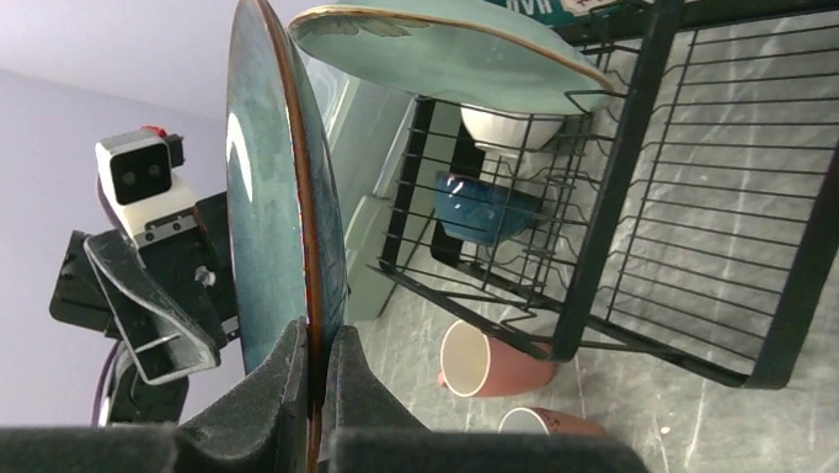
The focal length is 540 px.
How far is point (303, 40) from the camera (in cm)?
34.5
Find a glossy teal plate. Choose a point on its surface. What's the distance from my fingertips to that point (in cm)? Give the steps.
Where the fingertips would meet: at (323, 329), depth ≈ 14.9 cm
Glossy teal plate: at (433, 43), depth ≈ 31.9 cm
Ahead = object depth - fingertip depth = 31.9 - 14.9 = 17.0 cm
Right of the fingertips ≈ 5.9 cm
Down from the fingertips ≈ -14.9 cm
Straight-line distance = sqrt(ahead^2 + right^2 + down^2) = sqrt(17.0^2 + 5.9^2 + (-14.9)^2) = 23.4 cm
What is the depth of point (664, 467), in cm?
46.5
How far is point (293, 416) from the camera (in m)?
0.080
